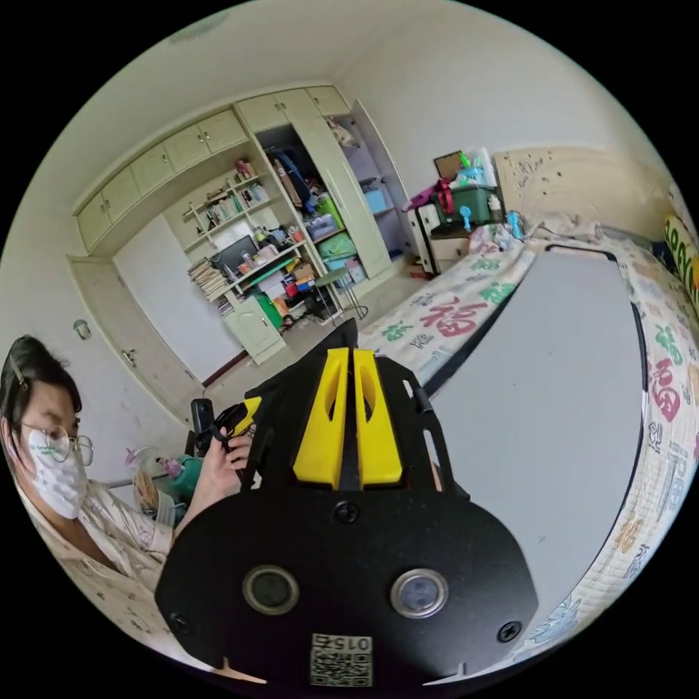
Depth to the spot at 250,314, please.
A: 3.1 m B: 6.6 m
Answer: A
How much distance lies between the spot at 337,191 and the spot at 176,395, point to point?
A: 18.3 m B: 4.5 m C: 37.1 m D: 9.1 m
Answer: B
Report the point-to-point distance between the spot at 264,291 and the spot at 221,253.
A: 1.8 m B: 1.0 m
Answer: B
